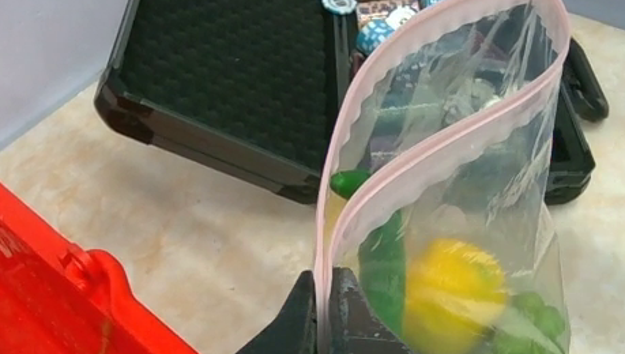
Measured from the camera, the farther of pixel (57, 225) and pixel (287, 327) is pixel (57, 225).
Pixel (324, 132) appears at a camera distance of 561 mm.
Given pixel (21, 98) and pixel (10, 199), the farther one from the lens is pixel (21, 98).
